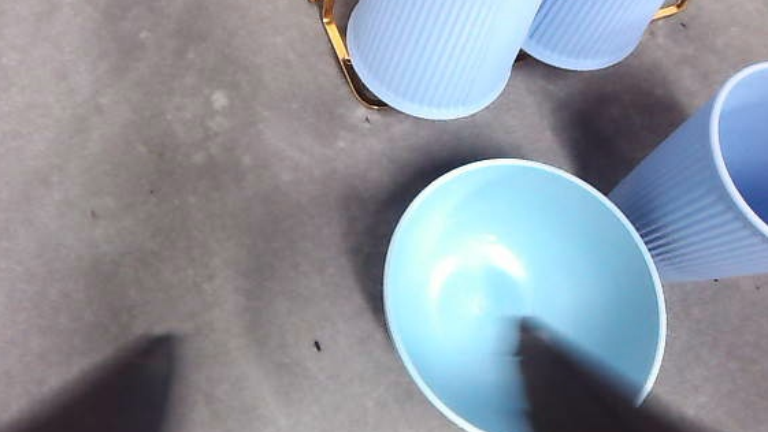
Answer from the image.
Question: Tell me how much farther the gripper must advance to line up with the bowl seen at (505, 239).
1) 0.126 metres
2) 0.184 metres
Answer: 2) 0.184 metres

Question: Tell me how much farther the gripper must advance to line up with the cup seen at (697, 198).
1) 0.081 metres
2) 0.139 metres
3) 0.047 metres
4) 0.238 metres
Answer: 2) 0.139 metres

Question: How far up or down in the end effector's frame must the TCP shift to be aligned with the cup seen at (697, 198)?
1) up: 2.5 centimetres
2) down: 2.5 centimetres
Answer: 2) down: 2.5 centimetres

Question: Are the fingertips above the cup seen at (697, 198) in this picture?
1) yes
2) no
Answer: 2) no

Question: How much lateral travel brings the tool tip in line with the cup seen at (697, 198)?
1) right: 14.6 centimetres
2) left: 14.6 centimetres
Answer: 1) right: 14.6 centimetres

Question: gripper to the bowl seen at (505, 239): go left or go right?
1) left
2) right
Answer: 2) right

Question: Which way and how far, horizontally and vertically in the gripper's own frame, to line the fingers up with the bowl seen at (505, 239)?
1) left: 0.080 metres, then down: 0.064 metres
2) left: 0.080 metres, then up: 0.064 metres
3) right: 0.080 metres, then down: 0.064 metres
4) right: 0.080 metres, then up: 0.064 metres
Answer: 3) right: 0.080 metres, then down: 0.064 metres

